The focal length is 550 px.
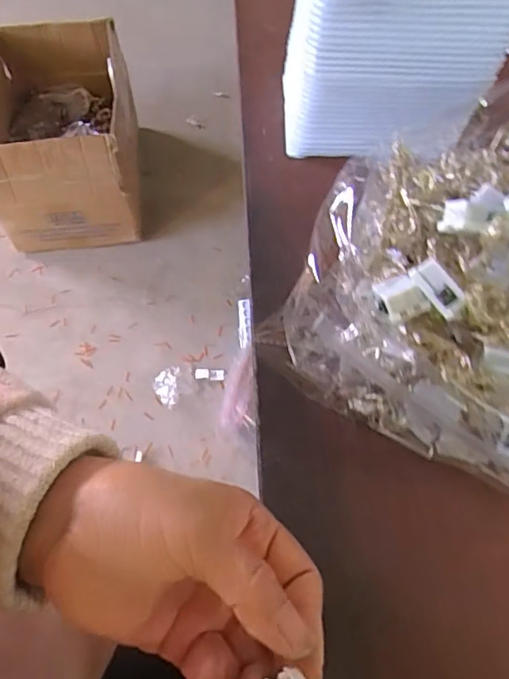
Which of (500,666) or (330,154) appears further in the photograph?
(330,154)

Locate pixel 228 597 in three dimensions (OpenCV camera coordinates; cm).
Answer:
(-0.9, 9.3, 21.9)

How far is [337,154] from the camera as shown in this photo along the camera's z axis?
0.416 m

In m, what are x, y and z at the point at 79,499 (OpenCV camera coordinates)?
(-0.073, 0.065, 0.244)

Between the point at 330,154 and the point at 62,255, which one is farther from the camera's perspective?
the point at 62,255

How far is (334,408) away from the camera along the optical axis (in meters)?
0.346

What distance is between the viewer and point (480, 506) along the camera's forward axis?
0.327 m

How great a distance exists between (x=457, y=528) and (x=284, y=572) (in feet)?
0.394

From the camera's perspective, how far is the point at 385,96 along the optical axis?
365 millimetres

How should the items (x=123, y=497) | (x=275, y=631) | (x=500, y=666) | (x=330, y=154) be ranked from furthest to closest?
(x=330, y=154)
(x=500, y=666)
(x=123, y=497)
(x=275, y=631)

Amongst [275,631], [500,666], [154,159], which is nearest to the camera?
[275,631]

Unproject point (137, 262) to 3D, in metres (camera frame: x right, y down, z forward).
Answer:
(-0.259, -0.174, 1.218)

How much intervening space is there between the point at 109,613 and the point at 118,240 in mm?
1044

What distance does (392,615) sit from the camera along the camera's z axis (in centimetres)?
30.7

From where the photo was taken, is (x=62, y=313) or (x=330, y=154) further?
(x=62, y=313)

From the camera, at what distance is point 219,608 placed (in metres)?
0.251

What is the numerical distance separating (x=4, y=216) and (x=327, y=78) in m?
0.922

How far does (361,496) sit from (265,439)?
2.45 inches

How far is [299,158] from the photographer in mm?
421

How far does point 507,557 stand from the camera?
318 mm

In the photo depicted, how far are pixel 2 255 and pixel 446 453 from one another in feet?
3.748

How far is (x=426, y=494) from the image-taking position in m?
0.327

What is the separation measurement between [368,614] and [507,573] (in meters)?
0.079
